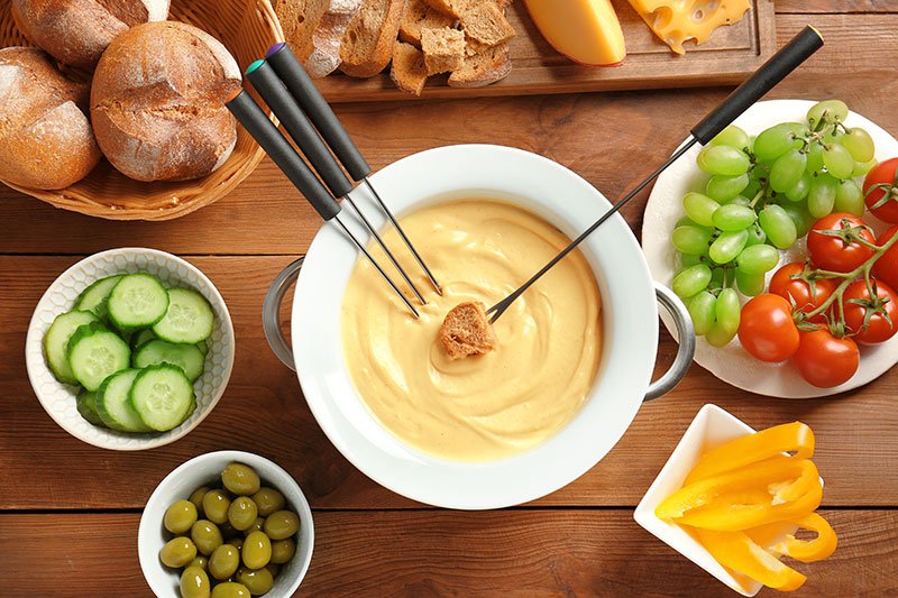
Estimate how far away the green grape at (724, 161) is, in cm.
85.1
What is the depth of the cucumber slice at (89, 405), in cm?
84.7
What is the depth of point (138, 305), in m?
0.831
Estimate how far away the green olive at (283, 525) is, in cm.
83.6
